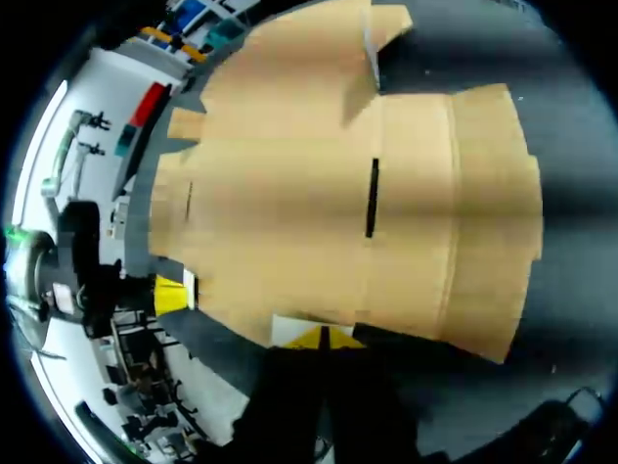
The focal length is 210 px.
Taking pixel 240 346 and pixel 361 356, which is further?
pixel 240 346

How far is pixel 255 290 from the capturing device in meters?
0.137

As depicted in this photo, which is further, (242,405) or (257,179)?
(242,405)

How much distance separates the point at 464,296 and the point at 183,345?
284 mm

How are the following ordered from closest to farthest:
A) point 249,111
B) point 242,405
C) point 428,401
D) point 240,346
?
point 428,401, point 240,346, point 249,111, point 242,405

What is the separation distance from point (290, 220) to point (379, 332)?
0.085m

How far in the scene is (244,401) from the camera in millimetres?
1052

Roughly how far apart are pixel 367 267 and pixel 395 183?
48 mm

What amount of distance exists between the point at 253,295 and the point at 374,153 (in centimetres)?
12.3

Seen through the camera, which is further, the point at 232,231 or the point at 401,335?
the point at 232,231

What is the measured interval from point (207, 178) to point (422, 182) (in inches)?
7.74

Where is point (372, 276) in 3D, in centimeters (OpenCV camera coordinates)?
(3.3, 2.3, 10.0)

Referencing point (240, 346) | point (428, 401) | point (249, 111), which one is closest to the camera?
point (428, 401)

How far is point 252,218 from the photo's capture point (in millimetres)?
148

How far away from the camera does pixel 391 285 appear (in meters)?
0.095

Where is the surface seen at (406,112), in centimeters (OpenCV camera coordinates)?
(6.0, -7.8, 10.4)

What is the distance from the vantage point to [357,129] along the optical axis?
0.389 feet

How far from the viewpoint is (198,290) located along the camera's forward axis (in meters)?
0.175

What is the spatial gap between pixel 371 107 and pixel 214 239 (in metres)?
0.164

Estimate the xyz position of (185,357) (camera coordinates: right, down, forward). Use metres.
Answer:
(-1.322, 1.260, 1.544)

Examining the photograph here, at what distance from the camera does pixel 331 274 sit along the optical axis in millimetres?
112

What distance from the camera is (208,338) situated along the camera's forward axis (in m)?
0.163

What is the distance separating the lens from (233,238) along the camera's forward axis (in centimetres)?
15.7
